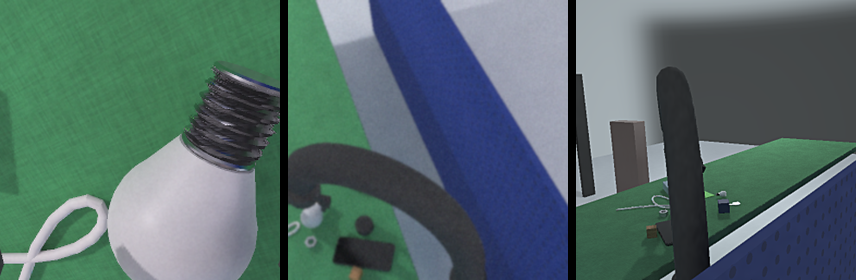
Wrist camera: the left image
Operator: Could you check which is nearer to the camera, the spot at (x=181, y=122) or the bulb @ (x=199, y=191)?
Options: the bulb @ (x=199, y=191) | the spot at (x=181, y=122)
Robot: the bulb @ (x=199, y=191)
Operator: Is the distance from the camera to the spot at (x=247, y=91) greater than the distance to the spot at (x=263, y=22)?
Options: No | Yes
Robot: No
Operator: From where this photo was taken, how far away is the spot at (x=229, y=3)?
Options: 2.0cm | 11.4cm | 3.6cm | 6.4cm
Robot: 11.4cm
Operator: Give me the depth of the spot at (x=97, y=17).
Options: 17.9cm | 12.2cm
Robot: 12.2cm
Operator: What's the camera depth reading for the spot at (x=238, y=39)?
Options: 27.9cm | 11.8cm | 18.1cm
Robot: 11.8cm
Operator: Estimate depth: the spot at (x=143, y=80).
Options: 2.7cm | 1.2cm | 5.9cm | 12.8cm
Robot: 12.8cm
